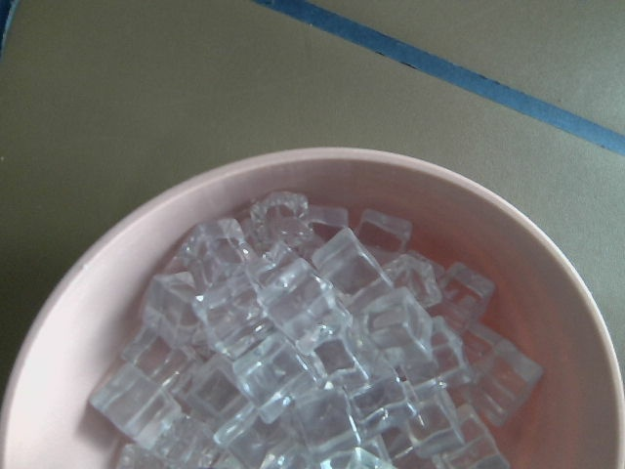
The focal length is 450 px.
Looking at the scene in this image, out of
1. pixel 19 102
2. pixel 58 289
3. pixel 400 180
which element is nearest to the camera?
pixel 58 289

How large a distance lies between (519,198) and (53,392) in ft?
0.762

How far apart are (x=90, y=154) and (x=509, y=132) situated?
21.7cm

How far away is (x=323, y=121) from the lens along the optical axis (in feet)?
0.764

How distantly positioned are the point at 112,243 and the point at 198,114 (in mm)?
113

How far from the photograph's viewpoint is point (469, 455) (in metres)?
0.187

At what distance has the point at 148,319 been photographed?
0.607ft

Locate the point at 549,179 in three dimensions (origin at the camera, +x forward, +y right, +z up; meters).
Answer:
(0.247, 0.129, 0.029)

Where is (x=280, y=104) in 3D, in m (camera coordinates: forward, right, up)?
(0.230, -0.017, 0.066)

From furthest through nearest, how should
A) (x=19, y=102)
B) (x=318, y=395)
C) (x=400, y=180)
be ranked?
(x=19, y=102) → (x=318, y=395) → (x=400, y=180)

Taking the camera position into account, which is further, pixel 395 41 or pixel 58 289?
pixel 395 41

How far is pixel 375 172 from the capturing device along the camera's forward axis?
148 mm

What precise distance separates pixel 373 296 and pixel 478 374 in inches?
2.40

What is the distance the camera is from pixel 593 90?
24.6 centimetres

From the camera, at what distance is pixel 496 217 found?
0.149 metres

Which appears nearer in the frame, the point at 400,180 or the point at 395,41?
the point at 400,180

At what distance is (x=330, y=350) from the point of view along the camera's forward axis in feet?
0.554

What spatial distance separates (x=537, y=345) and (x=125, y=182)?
0.661 ft

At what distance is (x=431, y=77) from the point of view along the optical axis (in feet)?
0.777

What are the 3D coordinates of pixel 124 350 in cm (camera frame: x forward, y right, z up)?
(18.7, -7.8, -4.8)

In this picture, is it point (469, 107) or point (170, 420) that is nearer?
point (170, 420)

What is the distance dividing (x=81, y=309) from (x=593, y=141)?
0.858ft

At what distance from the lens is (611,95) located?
0.812ft
